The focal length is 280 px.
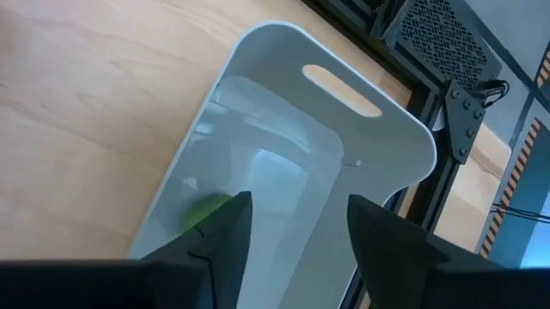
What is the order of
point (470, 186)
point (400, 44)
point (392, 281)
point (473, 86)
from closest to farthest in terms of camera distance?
1. point (392, 281)
2. point (400, 44)
3. point (473, 86)
4. point (470, 186)

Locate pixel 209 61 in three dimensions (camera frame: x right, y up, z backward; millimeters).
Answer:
(-45, 64, -186)

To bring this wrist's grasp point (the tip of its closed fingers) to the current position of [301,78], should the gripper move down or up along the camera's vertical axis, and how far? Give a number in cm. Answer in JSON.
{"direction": "up", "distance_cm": 6.4}

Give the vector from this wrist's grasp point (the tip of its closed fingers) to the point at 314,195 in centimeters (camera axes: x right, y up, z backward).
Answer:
(2.0, -1.2, -11.6)

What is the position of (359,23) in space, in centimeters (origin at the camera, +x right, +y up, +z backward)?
(6.3, 10.1, -21.0)

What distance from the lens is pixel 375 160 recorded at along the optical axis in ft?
0.649

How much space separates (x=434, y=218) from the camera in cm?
26.1

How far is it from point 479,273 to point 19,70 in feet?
0.686

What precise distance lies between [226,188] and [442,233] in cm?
24.5

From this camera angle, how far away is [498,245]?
1769 millimetres

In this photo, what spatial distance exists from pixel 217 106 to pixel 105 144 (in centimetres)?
7.2

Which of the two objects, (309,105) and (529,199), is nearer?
(309,105)

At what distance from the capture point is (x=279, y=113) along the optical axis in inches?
8.15

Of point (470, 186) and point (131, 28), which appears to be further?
point (470, 186)

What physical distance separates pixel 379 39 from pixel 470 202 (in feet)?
0.749

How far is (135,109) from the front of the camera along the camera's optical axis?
0.561 ft

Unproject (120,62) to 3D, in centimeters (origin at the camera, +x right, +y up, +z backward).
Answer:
(-9.3, 5.7, -16.5)

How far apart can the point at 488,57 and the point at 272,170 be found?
0.241 metres

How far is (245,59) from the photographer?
0.493 ft

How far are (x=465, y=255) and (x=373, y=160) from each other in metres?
0.141

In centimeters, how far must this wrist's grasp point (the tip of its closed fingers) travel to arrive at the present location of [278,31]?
7.4

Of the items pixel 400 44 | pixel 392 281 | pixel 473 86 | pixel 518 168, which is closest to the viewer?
pixel 392 281

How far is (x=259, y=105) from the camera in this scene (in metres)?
0.200

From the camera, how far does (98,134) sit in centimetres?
16.4

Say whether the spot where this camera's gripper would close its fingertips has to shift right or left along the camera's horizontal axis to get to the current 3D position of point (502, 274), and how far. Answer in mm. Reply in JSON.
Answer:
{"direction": "right", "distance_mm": 25}

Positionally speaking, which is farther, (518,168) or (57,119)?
(518,168)

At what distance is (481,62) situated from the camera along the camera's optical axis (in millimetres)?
264
